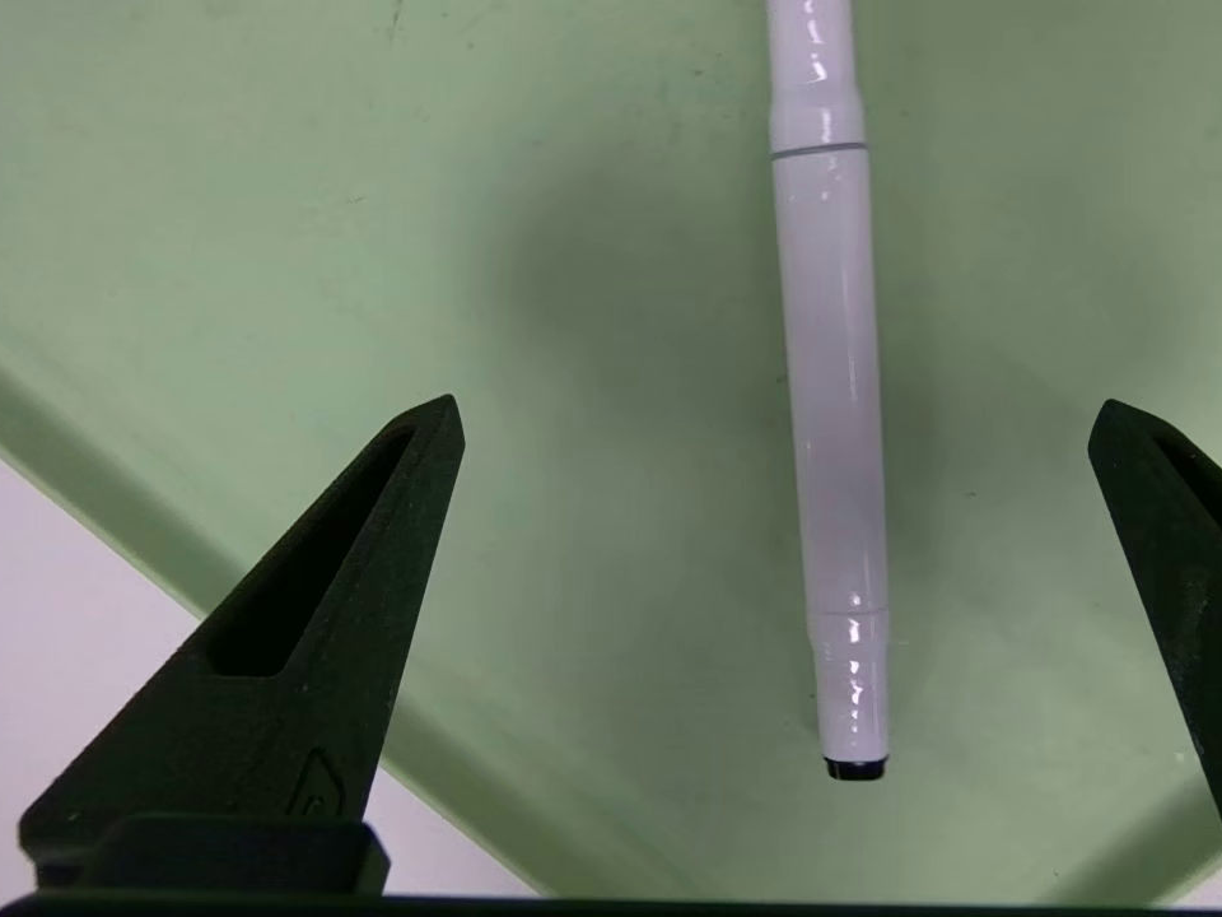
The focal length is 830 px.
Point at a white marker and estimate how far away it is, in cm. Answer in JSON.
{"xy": [816, 119], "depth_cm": 13.2}
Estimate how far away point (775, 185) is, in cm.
13.9
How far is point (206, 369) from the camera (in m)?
0.174
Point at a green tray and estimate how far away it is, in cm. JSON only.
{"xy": [267, 218], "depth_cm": 16.5}
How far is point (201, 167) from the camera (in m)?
0.164
